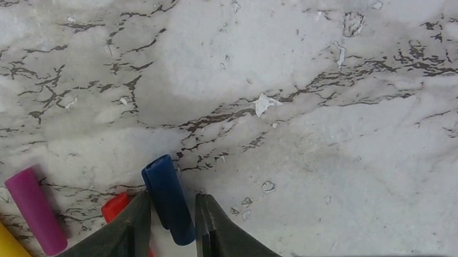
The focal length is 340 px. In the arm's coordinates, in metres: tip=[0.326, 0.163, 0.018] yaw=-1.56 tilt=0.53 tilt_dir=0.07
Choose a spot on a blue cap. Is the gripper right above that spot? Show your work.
Blue cap: at (168, 198)
Spot straight below the gripper: (173, 199)
Error right in the image ≈ -0.001 m
Error up in the image ≈ 0.003 m
Image right, in the arm's axes = (cos(yaw), sin(yaw)) = (cos(-1.56), sin(-1.56)) = (0.011, -1.000)
Image up, in the arm's axes = (-sin(yaw), cos(yaw)) = (1.000, 0.011)
Move = error right × image right + error up × image up = -0.001 × (0.011, -1.000) + 0.003 × (1.000, 0.011) = (0.003, 0.001) m
New position = tip + move = (0.326, 0.163) + (0.003, 0.001) = (0.329, 0.164) m
Distance to move = √(0.003² + 0.001²) = 0.003 m
Lined up (within 0.02 m)? 0.003 < 0.02, so yes
